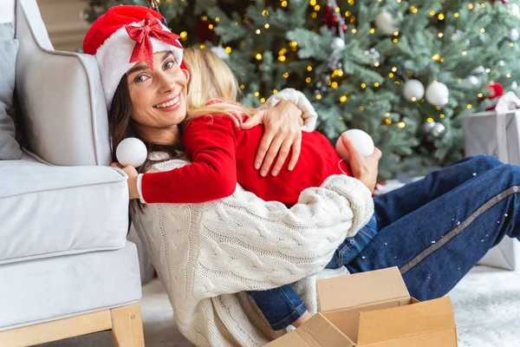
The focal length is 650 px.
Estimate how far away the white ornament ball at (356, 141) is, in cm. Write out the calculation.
Edges: (335, 146), (374, 146)
True size ~ 9.4 cm
Size in pixels = 374 - 335 = 39 px
Depth = focal length * true size / size in pixels = 650 * 9.4 / 39 = 156.7 cm
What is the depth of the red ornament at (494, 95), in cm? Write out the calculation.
Edges: (494, 82), (492, 110)
True size ~ 11.0 cm
Size in pixels = sqrt((494 - 492)**2 + (110 - 82)**2) = 28 px
Depth = focal length * true size / size in pixels = 650 * 11.0 / 28 = 255.4 cm
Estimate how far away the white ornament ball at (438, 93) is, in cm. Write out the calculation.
Edges: (437, 81), (437, 106)
True size ~ 9.2 cm
Size in pixels = 106 - 81 = 25 px
Depth = focal length * true size / size in pixels = 650 * 9.2 / 25 = 239.2 cm
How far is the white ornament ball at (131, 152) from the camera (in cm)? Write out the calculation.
Edges: (115, 152), (147, 152)
True size ~ 6.6 cm
Size in pixels = 147 - 115 = 32 px
Depth = focal length * true size / size in pixels = 650 * 6.6 / 32 = 134.1 cm
